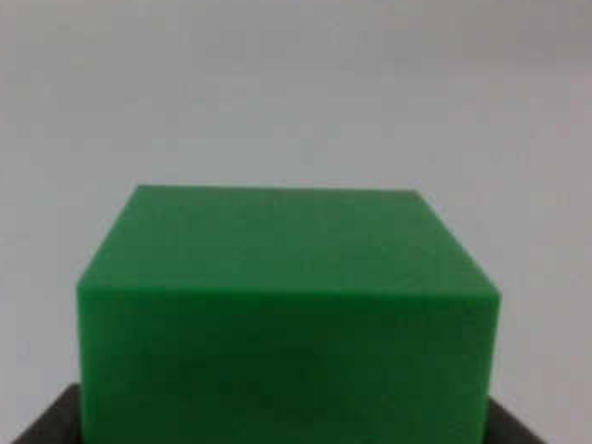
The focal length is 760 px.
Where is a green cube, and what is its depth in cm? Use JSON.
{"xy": [290, 306], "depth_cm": 9.9}
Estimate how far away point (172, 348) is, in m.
0.100
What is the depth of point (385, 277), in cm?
10.6
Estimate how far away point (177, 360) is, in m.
0.101
